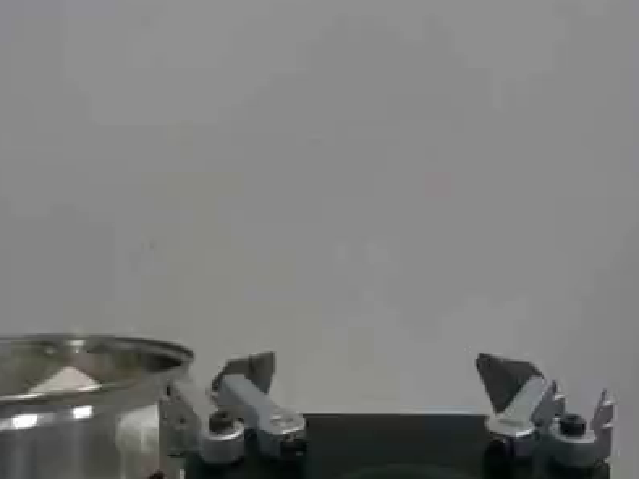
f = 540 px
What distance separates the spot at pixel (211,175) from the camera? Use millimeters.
About 737 mm
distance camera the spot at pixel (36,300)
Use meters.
About 0.796 m
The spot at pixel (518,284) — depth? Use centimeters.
About 63.6 cm
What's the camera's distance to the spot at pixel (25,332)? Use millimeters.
About 799 mm
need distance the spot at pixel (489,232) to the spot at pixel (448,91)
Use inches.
About 7.2 in
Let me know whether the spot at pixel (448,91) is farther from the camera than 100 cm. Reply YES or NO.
NO
